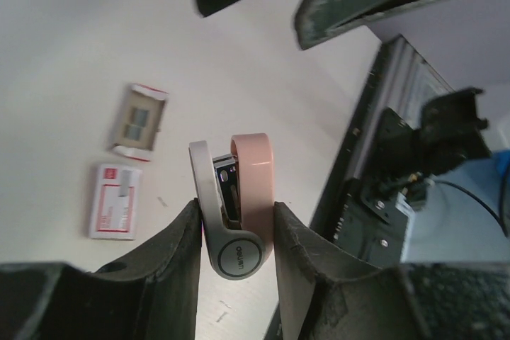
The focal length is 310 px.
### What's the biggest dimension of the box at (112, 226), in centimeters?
6.8

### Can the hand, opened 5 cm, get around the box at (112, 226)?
Yes

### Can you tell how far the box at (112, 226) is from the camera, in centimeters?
26.5

